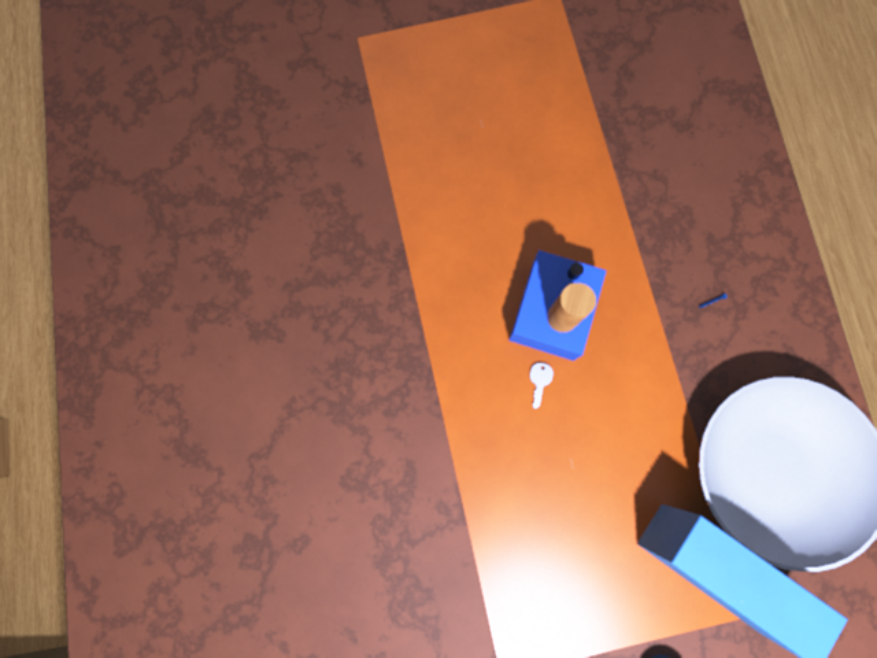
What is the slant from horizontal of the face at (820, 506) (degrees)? 30 degrees
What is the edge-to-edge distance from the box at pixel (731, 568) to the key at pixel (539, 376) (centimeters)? 13 cm
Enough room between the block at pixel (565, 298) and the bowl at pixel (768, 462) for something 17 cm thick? No
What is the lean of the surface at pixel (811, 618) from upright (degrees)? 90 degrees
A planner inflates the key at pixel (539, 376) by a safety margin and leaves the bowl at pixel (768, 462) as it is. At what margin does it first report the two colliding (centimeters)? 13 cm
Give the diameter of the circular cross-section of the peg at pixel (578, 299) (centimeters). 3 cm
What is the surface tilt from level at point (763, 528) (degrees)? 33 degrees
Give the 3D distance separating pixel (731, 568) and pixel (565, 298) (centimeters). 23 cm
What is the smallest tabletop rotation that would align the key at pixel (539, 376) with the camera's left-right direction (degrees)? 77 degrees
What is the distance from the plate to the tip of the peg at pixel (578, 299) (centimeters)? 6 cm
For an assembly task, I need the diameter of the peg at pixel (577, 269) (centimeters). 1 cm
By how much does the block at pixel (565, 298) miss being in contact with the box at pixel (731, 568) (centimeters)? 15 cm
